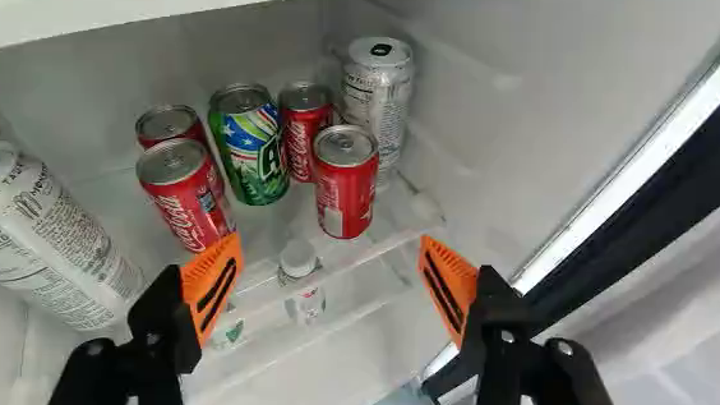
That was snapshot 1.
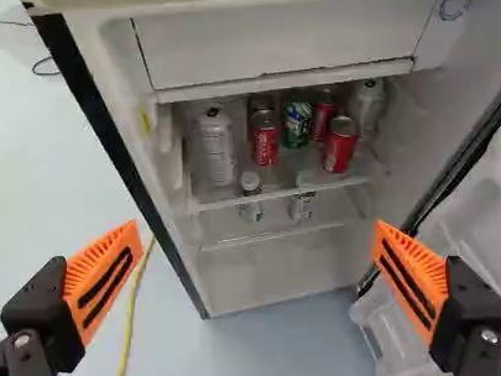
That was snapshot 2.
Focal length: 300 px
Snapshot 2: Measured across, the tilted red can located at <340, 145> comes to 0.052 metres.
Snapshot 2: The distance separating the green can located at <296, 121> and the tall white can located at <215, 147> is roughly 0.171 metres.
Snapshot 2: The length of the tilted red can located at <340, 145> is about 0.108 metres.
